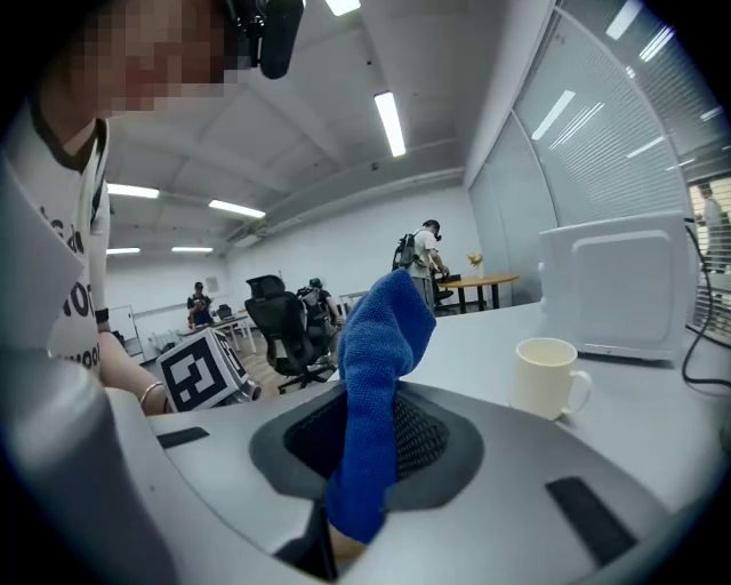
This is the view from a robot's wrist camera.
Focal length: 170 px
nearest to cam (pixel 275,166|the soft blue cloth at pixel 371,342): the soft blue cloth at pixel 371,342
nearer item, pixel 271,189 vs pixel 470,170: pixel 470,170
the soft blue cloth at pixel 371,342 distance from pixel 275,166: 413cm
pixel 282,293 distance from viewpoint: 125cm
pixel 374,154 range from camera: 301cm
